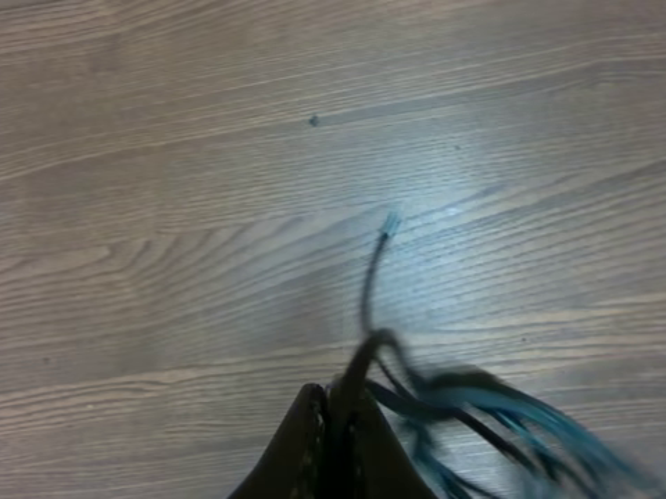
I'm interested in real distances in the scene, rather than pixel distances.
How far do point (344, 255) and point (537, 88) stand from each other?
0.242m

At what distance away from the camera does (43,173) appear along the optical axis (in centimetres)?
44.2

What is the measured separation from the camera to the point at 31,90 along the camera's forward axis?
0.451 meters

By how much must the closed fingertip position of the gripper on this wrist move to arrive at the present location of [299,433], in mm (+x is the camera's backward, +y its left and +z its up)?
(23, 7, 5)

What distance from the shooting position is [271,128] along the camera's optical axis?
432mm

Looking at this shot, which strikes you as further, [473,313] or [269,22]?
[269,22]

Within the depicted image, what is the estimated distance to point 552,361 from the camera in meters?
0.397

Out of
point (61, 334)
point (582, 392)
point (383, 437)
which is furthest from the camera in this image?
point (61, 334)

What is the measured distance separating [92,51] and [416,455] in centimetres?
49.5

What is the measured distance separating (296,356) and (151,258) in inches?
6.46

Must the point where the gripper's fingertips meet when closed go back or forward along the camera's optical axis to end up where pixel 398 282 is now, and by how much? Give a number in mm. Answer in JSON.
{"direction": "forward", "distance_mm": 317}

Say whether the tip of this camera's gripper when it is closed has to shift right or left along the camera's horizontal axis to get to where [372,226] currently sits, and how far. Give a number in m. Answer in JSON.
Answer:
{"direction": "right", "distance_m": 0.035}

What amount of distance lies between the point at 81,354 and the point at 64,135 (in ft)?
0.697

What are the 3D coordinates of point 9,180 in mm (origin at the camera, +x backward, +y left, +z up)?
(-444, 315, 67)

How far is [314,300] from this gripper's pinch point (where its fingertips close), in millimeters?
321

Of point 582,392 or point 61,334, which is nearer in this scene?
point 582,392

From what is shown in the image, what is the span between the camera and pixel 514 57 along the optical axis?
1.389 ft

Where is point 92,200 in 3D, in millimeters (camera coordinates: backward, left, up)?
(-437, 231, 47)

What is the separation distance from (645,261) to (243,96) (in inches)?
15.91

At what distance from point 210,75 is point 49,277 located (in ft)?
0.811

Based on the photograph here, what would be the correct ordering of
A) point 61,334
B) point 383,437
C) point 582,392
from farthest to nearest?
point 61,334 > point 582,392 > point 383,437

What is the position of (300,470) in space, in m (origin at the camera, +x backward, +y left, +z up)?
(-0.061, 0.004, -0.030)

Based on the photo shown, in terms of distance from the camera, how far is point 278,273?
1.375 feet

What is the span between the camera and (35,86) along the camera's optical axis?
0.451m

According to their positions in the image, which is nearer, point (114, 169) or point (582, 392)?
point (582, 392)

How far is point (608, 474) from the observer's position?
0.386m

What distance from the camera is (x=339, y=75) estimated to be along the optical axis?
432 mm
